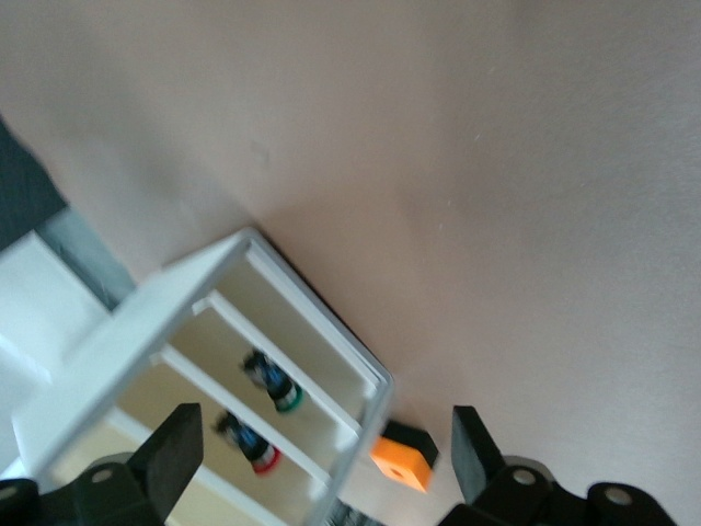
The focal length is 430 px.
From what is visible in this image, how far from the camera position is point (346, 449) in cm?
51.6

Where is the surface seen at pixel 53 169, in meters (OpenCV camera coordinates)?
(-0.460, -0.150, 0.642)

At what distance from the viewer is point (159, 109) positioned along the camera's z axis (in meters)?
0.410

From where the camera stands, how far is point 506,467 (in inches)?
4.37

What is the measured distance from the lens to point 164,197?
0.531 meters

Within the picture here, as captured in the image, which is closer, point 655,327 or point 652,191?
point 652,191

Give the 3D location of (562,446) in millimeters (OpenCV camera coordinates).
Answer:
(236, 202, 477)

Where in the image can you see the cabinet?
(121, 333)

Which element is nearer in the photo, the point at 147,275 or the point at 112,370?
the point at 112,370

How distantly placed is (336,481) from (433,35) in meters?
0.462

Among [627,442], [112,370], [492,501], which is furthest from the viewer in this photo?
[627,442]

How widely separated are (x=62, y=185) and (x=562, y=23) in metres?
0.736

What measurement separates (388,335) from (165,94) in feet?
1.114

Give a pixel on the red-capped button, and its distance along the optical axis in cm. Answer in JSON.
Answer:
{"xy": [250, 441], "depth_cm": 45.2}

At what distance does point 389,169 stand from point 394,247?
83mm

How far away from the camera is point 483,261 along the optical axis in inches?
13.38

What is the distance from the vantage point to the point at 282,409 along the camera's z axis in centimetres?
49.6

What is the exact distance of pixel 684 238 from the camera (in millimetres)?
247

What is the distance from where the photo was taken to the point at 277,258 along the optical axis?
481 mm

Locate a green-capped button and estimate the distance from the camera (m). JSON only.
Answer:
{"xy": [274, 385], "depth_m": 0.477}
